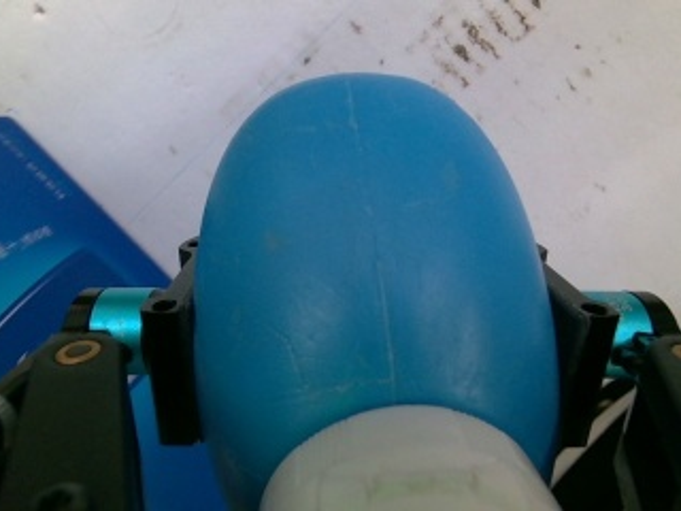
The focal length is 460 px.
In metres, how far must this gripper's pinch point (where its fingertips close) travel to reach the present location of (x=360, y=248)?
0.045

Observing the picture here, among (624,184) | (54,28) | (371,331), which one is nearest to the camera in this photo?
(371,331)

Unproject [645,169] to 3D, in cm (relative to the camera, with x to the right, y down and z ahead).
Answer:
(18.3, -5.2, 28.6)

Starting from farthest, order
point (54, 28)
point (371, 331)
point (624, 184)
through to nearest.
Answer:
point (624, 184), point (54, 28), point (371, 331)

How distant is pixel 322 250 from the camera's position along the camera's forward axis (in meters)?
0.070

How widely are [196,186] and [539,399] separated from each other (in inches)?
9.62

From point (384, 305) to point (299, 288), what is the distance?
13mm

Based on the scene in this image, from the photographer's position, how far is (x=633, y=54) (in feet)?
0.870

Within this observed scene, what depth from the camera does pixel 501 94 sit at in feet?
0.881

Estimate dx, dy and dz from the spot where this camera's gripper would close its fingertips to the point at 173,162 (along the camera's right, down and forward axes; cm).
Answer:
(-10.4, -6.3, 15.7)

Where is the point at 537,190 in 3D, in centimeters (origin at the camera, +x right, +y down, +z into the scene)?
(11.9, -3.9, 28.6)

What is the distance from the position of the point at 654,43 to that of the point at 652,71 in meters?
0.014

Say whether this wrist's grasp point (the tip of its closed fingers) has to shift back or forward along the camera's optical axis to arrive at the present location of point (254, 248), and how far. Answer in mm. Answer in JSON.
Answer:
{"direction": "back", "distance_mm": 42}

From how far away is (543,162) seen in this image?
28.1cm

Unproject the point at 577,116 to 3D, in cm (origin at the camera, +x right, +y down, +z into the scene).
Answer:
(13.7, -8.1, 27.4)

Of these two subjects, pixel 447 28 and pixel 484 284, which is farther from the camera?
pixel 447 28

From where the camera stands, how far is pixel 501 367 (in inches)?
2.73

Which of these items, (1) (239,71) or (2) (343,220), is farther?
(1) (239,71)

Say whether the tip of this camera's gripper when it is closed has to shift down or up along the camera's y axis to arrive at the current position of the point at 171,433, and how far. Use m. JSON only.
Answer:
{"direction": "down", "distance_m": 0.024}

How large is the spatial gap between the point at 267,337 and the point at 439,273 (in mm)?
27

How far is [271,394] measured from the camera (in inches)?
2.58

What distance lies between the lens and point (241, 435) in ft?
0.221

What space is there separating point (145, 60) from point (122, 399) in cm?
24.4

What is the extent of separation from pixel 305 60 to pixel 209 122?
0.065 meters

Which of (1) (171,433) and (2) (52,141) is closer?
(1) (171,433)

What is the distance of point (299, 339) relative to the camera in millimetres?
66

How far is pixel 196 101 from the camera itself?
26.1cm
